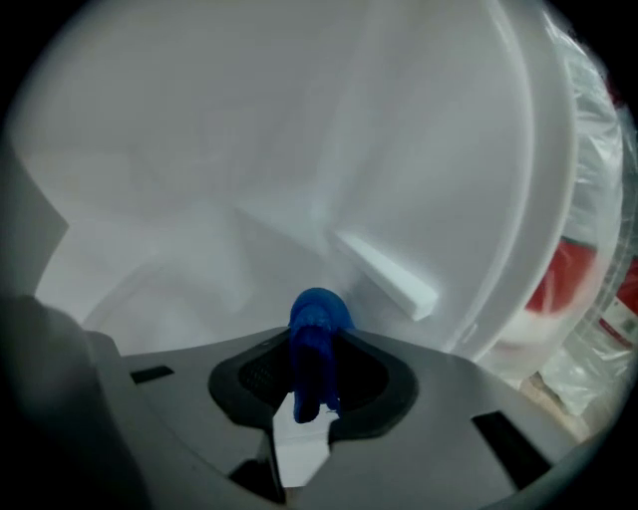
Looking through the camera, the spot at (x=407, y=347) is about 6.5 cm away.
Looking through the camera, the spot at (x=439, y=258) is about 11.1 cm away.
Looking through the camera, the spot at (x=440, y=226) is about 10.5 cm away.
Looking through the camera, the spot at (x=231, y=357) is about 5.5 cm away.
Looking through the camera, the spot at (x=440, y=275) is about 11.4 cm away.
Looking through the camera, the spot at (x=454, y=254) is about 10.1 cm away.
